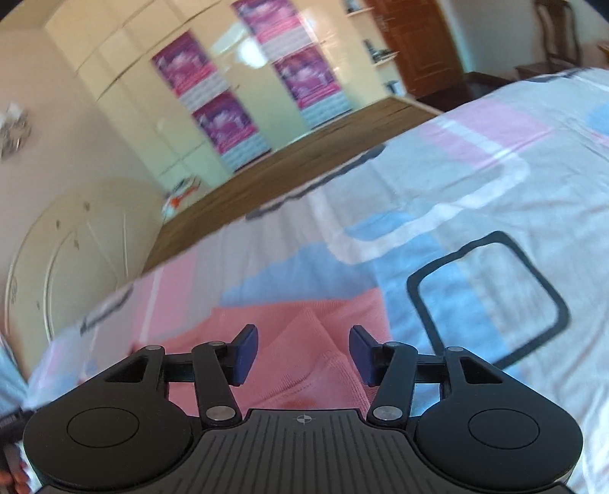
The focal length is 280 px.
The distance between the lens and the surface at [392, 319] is 0.212 meters.
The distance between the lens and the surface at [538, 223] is 0.184 meters.
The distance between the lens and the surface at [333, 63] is 1.852 meters.
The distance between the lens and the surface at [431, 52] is 2.126 meters.
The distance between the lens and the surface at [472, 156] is 0.279 meters.
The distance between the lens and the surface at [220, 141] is 2.155 meters.
